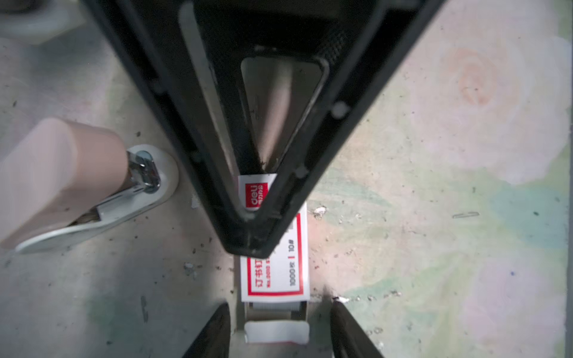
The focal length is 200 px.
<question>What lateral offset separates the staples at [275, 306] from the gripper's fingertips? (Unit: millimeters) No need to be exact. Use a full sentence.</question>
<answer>To line the gripper up with the staples at [275, 306], it needs to move 1 millimeter left.</answer>
